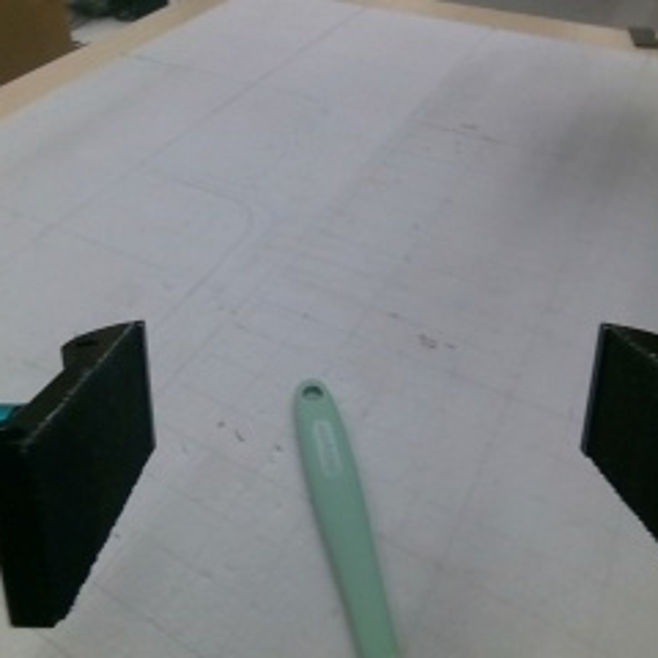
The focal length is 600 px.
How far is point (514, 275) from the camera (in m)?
0.290
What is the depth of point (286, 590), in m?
0.189
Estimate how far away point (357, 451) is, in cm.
22.3
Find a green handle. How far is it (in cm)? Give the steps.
Position in the image: (324, 445)
Opposite edges: (319, 526), (364, 515)
Size in pixels = √((364 − 319)² + (526 − 515)²) = 46 px
Physical size ≈ 1.6 cm
Distance = focal length × physical size / size in pixels = 600 × 1.6 / 46 = 20.9 cm
